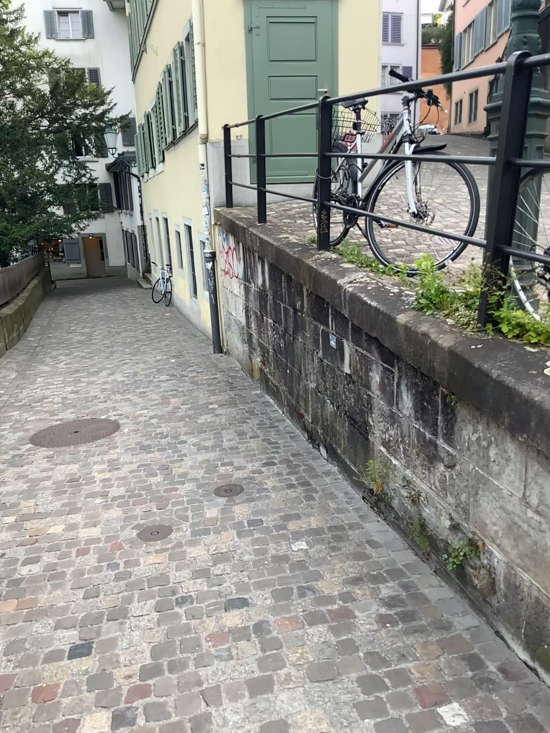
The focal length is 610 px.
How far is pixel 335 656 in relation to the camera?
7.38 ft

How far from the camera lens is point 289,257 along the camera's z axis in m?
4.27

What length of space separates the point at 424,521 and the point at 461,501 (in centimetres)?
35

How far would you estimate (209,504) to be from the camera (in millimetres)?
3604

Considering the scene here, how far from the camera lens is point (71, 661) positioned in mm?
2309

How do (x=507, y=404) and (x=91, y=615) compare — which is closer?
(x=507, y=404)

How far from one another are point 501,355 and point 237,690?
1.47 m

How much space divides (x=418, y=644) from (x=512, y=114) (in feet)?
6.38

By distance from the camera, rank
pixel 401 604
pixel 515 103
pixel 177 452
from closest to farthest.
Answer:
1. pixel 515 103
2. pixel 401 604
3. pixel 177 452

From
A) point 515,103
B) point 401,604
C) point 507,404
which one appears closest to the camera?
point 507,404

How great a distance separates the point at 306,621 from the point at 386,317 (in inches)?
52.8

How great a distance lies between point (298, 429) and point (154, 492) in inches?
56.9

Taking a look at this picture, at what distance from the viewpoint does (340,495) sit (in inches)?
142

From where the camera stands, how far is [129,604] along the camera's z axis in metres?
2.66

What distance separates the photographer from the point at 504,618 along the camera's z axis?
7.33 feet

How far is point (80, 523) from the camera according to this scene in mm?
3449

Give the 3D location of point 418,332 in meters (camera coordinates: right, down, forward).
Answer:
(0.60, -0.11, 2.52)

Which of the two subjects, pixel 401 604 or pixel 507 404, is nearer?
pixel 507 404

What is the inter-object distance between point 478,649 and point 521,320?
3.98 feet

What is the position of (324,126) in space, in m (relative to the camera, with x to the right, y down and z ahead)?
(0.32, -1.49, 3.91)

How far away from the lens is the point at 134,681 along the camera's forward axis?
85.7 inches

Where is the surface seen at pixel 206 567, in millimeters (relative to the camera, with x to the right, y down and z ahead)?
(-323, 998, 2914)

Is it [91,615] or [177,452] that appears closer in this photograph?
[91,615]
